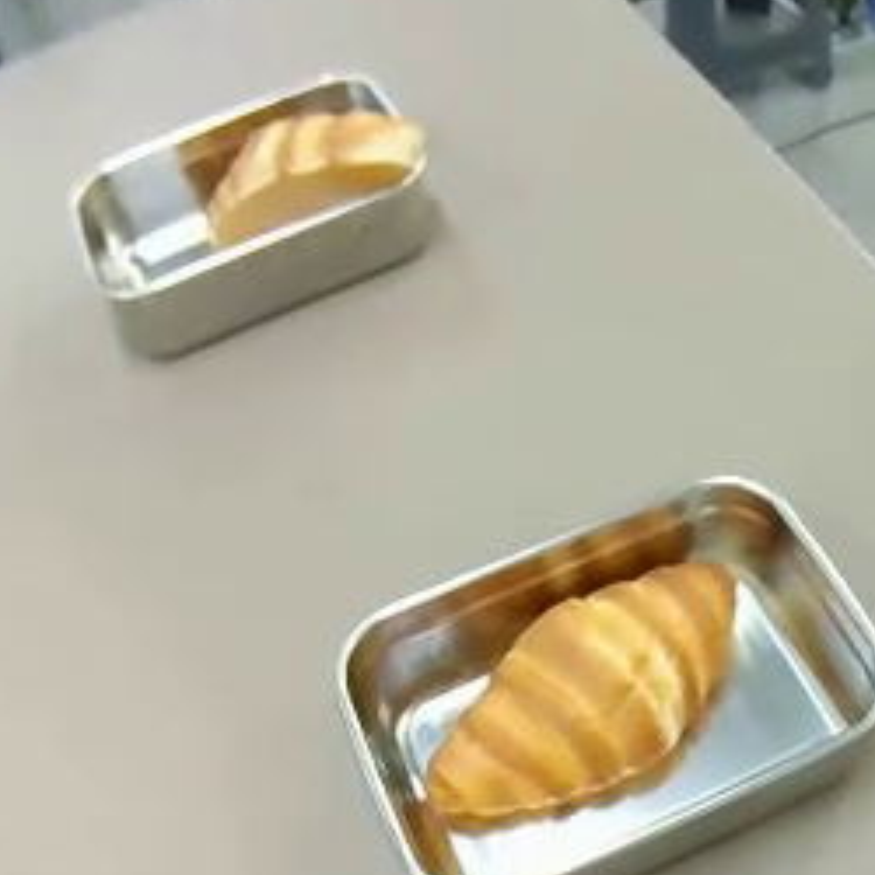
will need to grip the croissant located at (614,673), how wide is it
In millimeters, please. Answer: 69 mm
Figure out the length of the croissant located at (614,673). In millimeters, please. Answer: 132 mm
